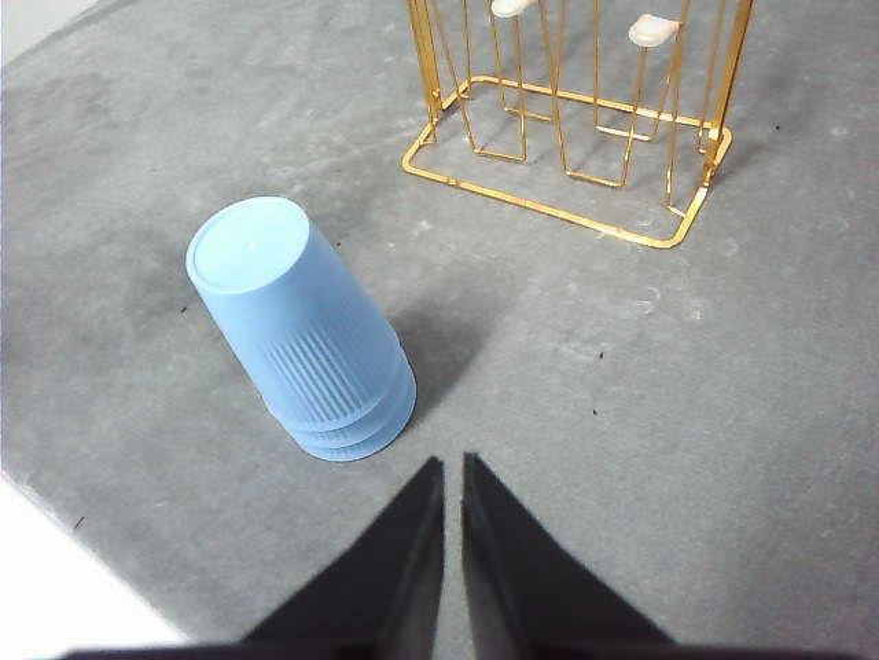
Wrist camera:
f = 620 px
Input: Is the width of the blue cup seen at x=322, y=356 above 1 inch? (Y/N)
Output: Y
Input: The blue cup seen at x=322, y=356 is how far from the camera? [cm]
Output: 29.8 centimetres
